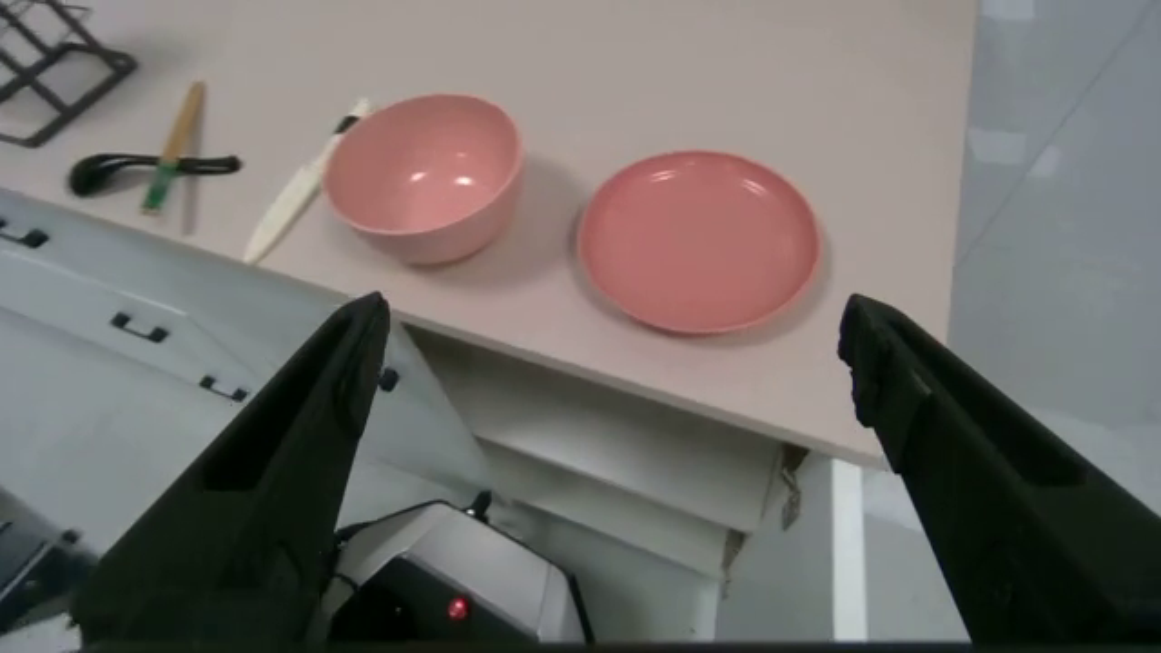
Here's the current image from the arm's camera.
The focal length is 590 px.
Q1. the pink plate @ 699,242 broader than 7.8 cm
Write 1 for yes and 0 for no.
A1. 1

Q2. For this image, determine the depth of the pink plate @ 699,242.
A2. approximately 41.5 cm

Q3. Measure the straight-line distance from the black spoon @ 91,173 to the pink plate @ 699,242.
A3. approximately 53.6 cm

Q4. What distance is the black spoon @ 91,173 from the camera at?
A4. approximately 52.5 cm

